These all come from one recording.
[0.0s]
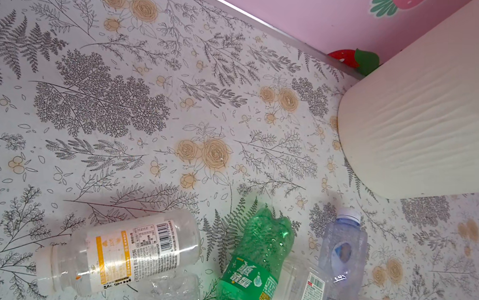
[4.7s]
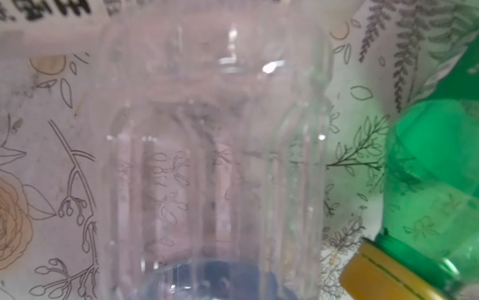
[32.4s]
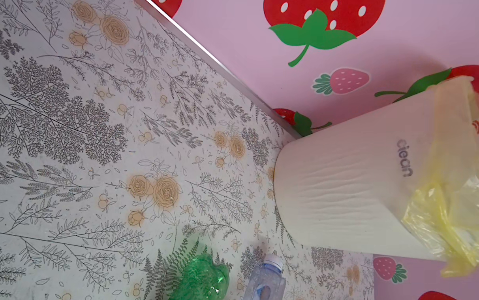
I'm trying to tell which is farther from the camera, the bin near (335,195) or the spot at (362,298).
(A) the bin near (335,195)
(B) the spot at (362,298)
B

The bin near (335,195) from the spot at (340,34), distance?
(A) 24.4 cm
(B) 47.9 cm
A

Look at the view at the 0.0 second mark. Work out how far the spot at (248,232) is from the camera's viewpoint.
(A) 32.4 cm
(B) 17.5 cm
A

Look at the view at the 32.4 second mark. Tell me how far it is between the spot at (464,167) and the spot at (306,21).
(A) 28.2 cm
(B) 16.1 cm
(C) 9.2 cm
A

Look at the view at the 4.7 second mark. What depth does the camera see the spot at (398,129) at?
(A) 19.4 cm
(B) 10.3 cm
B

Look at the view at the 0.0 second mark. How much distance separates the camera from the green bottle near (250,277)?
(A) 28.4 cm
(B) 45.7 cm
A

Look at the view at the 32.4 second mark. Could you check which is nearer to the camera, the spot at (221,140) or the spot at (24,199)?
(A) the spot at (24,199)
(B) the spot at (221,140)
A

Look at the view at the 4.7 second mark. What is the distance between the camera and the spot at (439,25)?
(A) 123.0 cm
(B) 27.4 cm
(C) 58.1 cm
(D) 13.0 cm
D

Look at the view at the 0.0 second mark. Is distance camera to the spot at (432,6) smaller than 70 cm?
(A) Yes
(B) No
A

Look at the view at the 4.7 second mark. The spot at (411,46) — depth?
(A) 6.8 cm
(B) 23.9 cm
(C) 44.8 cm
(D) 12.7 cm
D

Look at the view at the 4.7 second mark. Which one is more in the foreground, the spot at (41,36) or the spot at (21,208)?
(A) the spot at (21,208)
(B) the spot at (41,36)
B

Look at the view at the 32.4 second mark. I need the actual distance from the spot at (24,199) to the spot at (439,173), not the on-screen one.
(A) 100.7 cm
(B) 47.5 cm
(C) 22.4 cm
B

